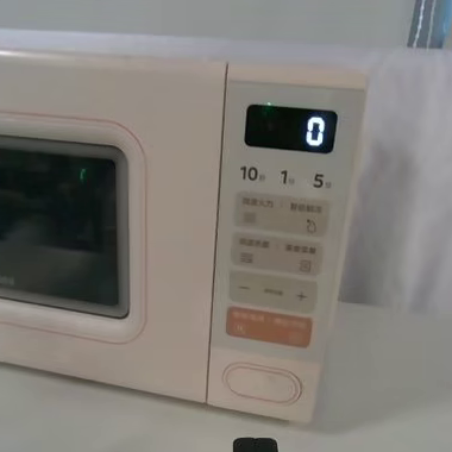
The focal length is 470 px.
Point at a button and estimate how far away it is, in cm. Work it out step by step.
Location: (251, 381)
Endpoints: (222, 376), (301, 390)
Size in the image = √((301 - 222)² + (390 - 376)²) = 80 px
Actual size ≈ 5.8 cm
Depth = focal length × actual size / size in the image = 470 × 5.8 / 80 = 34.1 cm
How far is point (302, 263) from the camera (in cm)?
30.1
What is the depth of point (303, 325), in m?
0.32
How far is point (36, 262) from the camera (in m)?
0.35
